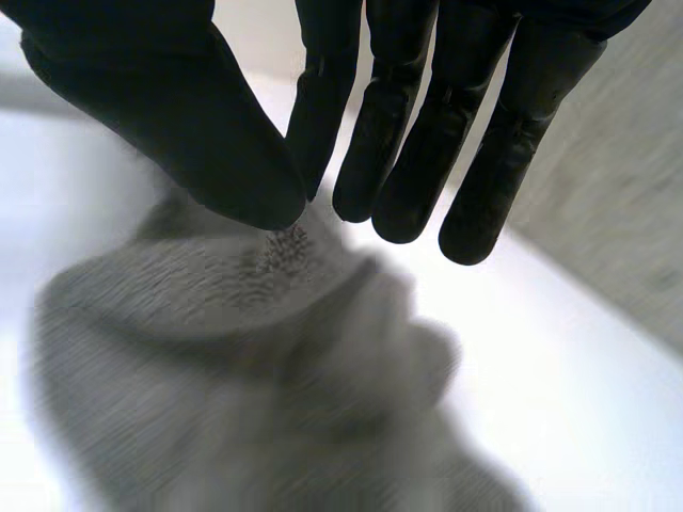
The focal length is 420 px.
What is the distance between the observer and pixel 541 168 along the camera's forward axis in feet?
2.093

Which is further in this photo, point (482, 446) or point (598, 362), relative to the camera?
point (598, 362)

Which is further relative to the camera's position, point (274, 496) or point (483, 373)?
point (483, 373)

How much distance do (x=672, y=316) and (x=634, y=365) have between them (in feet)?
0.462

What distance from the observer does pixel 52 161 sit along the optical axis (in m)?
0.366

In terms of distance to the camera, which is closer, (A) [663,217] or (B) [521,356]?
(B) [521,356]

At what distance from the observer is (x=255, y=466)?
0.204 metres

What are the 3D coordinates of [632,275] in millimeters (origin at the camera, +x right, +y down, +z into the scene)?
(403, 32, 570)

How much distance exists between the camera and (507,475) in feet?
0.866

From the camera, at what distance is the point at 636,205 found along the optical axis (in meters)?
0.559

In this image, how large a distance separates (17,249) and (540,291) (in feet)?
1.723

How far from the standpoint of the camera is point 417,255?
0.449 metres

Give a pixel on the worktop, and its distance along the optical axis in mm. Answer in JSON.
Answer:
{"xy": [566, 363], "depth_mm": 402}

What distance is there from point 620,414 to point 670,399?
0.114 meters

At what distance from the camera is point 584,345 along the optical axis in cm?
44.7

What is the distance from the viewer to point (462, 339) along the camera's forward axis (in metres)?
0.356

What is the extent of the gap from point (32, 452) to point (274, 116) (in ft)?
1.882

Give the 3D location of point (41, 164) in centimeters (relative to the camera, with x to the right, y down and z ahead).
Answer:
(-25.6, -7.6, 35.9)
